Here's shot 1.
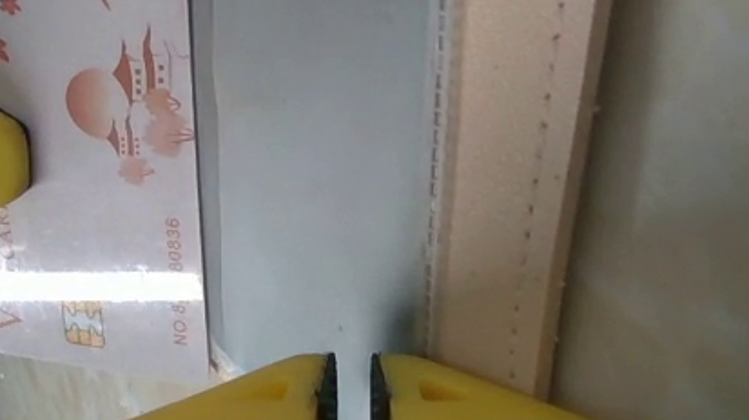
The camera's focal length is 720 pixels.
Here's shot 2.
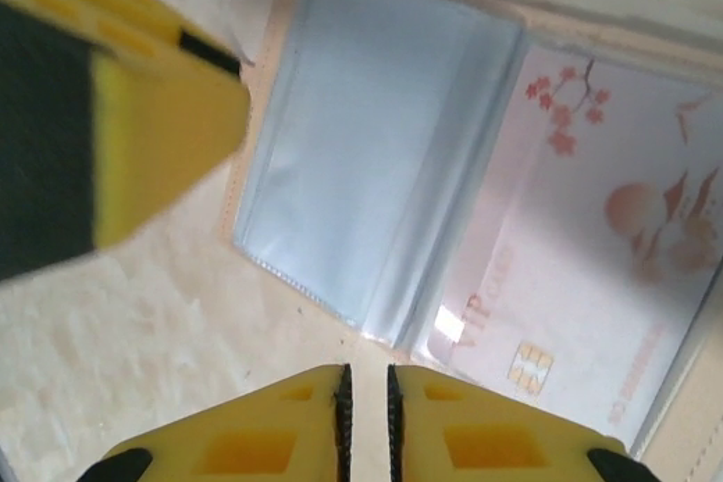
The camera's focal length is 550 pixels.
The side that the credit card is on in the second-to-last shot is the left.
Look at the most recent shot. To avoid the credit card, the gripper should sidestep left.
